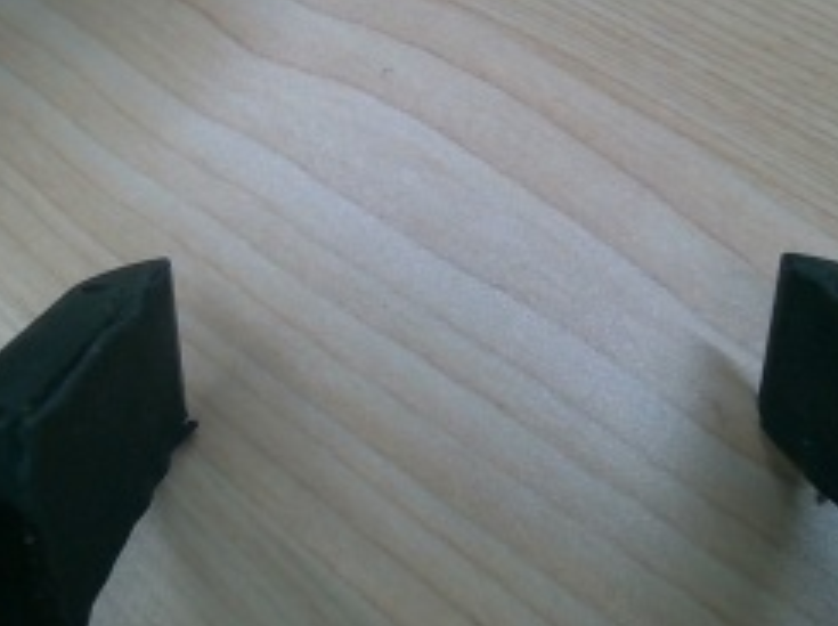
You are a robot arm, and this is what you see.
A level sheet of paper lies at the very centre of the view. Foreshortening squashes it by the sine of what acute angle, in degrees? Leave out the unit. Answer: 66
